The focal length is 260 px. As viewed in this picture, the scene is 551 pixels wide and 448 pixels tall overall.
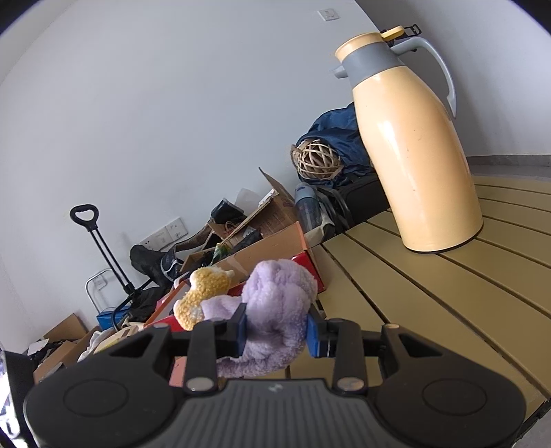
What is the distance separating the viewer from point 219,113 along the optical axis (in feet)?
3.44

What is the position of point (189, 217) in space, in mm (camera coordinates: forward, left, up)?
(1155, 415, 144)

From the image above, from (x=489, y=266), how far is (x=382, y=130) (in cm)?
21.2

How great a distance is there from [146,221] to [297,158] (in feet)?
2.56

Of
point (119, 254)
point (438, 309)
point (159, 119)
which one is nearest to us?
point (438, 309)

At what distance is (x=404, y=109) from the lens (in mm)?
252

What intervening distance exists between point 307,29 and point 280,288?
1.43 metres

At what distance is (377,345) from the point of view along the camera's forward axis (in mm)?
87

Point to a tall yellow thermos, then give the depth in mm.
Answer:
[413,148], 265 mm

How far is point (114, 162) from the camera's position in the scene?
1069 mm

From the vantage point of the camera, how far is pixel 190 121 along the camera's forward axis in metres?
1.05

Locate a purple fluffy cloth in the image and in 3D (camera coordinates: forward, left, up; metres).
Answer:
[279, 303], at (0.122, -0.001, -0.027)

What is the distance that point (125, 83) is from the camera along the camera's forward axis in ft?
3.17

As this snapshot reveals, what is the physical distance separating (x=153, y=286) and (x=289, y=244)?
0.81 m

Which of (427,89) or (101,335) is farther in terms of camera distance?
(101,335)

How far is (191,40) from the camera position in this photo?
937 mm

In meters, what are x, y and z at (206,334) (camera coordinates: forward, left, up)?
(0.084, 0.025, -0.030)

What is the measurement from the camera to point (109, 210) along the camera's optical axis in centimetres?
112.1

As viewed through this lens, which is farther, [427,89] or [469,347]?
[427,89]
